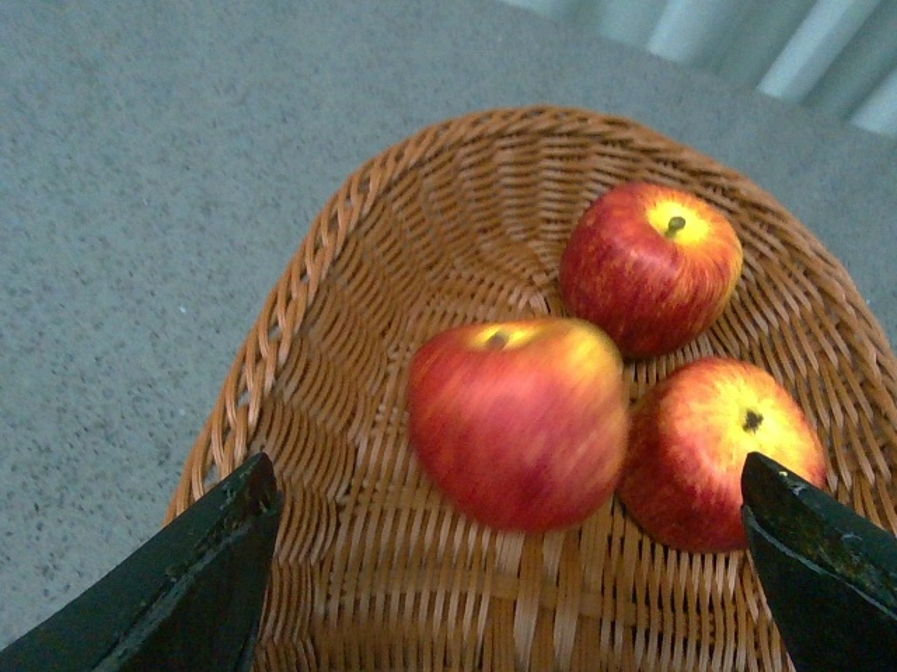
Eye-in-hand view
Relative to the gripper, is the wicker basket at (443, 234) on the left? yep
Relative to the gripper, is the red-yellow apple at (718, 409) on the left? nope
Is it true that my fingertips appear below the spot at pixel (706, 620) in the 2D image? nope
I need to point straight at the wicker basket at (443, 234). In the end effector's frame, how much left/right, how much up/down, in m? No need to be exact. 0.01 m to the left; 0.02 m down
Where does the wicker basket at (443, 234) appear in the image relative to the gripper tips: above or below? above
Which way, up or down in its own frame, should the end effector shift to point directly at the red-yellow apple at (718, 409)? down
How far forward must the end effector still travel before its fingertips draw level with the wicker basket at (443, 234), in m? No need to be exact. ~0.19 m
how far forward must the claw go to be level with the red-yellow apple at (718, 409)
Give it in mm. ~76 mm
